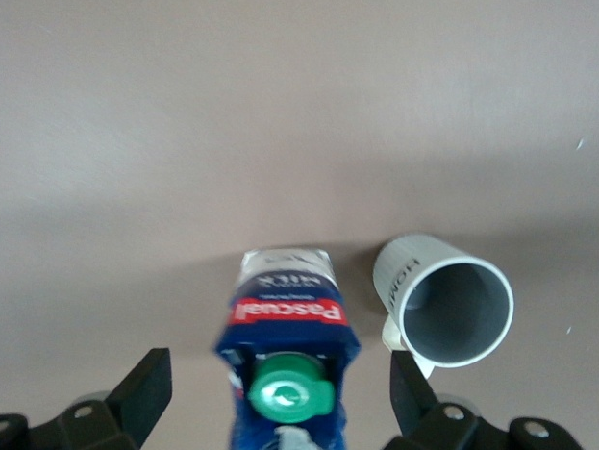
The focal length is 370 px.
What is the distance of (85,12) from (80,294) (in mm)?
237

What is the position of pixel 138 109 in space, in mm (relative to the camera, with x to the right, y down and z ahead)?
(-133, -96, 310)

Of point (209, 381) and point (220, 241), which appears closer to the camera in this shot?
point (220, 241)

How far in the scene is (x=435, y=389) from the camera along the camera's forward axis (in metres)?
0.37

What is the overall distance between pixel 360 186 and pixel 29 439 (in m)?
0.28

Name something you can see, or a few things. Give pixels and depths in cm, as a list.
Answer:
- carton [287, 366]: 15.6 cm

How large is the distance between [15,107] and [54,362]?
0.752ft

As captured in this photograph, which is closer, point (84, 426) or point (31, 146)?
point (84, 426)

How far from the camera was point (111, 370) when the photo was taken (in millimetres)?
352

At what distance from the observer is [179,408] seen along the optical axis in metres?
0.36

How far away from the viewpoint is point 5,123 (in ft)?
1.01

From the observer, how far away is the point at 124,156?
12.46 inches

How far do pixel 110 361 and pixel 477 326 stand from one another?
32.7 cm

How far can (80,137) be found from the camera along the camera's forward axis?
0.31m

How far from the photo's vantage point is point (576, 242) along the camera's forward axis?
0.34 m

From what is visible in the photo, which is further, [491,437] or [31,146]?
[31,146]

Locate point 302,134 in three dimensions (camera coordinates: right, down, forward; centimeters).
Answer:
(0.3, -7.7, 31.8)

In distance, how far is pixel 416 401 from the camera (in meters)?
0.11
